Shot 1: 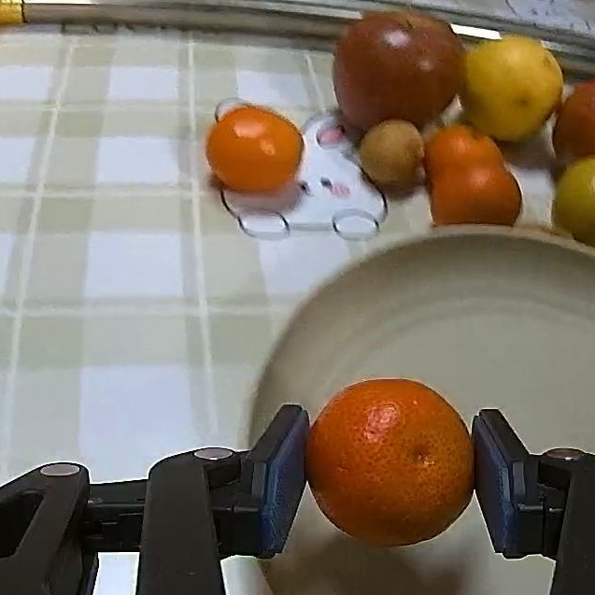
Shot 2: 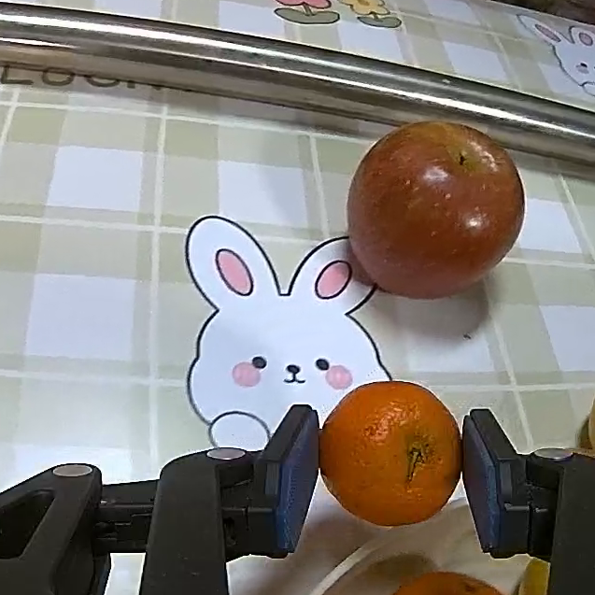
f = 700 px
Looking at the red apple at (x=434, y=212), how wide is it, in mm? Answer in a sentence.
The width across the red apple at (x=434, y=212) works out to 60 mm.
